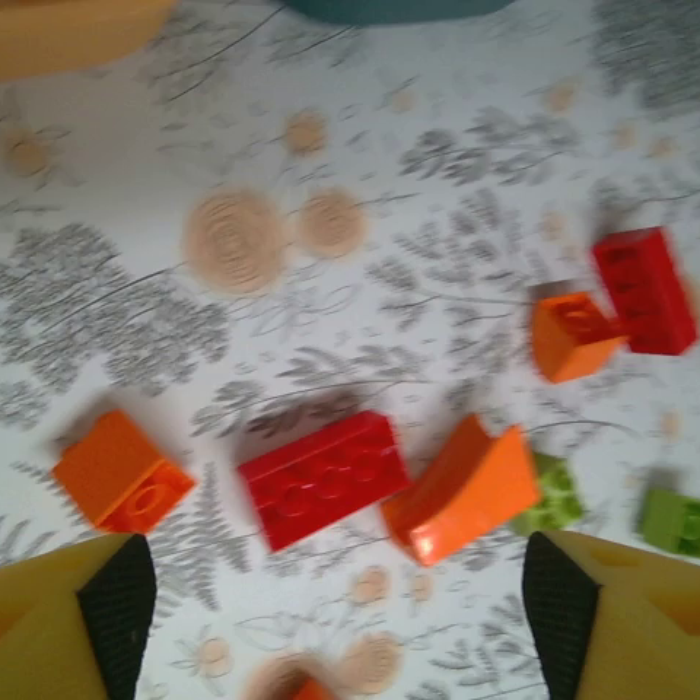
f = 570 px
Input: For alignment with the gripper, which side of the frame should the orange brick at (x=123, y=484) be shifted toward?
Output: right
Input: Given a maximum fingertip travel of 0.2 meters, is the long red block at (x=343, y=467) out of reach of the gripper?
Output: no
